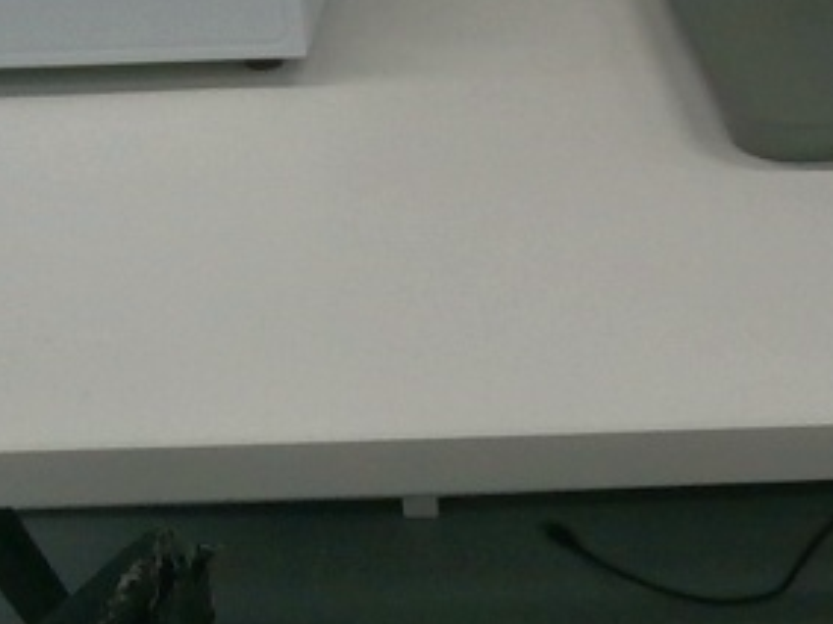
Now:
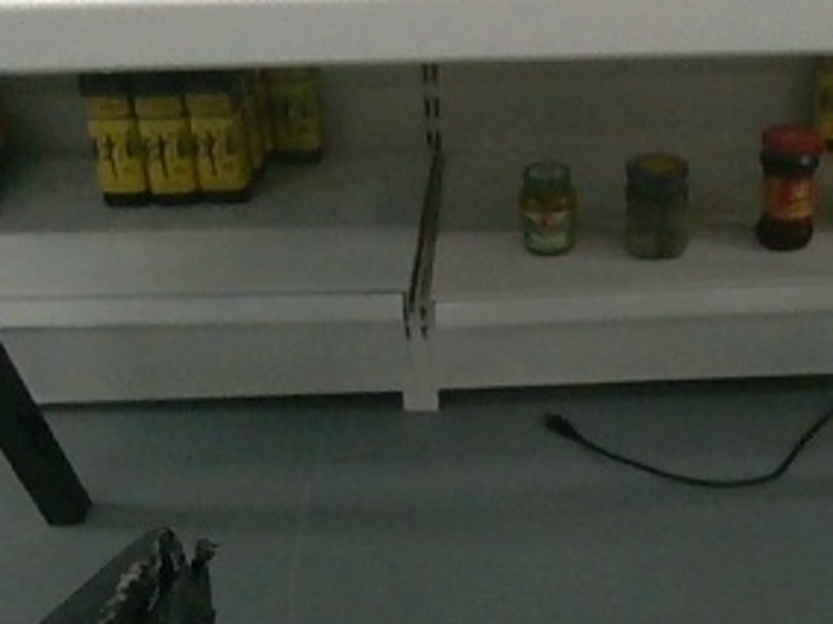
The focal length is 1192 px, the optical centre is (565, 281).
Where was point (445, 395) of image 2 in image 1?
[446, 503]
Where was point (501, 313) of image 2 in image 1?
hidden
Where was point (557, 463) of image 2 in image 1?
[558, 577]
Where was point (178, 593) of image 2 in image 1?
on the gripper
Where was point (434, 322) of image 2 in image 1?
hidden
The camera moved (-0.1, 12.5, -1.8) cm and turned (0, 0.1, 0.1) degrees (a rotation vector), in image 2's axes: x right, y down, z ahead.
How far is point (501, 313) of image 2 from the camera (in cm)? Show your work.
In image 1: hidden, so can't triangulate
Estimated depth ~ 134.9 cm
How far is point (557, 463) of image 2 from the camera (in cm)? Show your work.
In image 1: (558, 577)
Lens distortion: small
Corrected for the turn = (558, 577) rotated by (0, -0.1, -0.1) degrees = (556, 577)
Shift in y = 577 - 463 = 114 px
Pixels from centre = 577 - 281 = 296 px
Depth = (focal length * move down - pixels from centre * move ahead) / shift = (1192 * 12.5 - 296 * (-1.8)) / 114 = (14900 - (-532.8)) / 114 = 15432.8 / 114 = 135.4 cm
